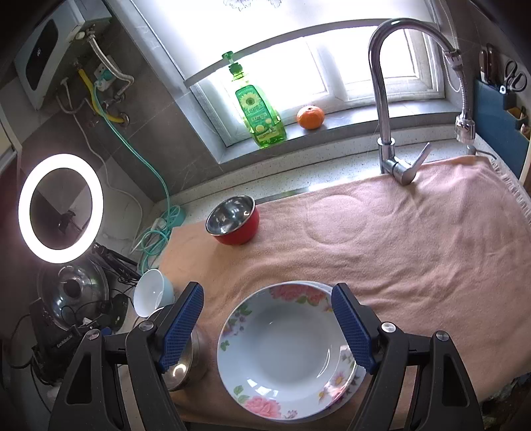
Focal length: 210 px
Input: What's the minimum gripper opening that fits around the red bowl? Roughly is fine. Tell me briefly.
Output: Best guess: 11 centimeters.
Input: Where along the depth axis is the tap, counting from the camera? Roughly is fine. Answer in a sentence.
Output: It's roughly 30 centimeters from the lens.
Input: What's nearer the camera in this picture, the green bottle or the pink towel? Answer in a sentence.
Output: The closer one is the pink towel.
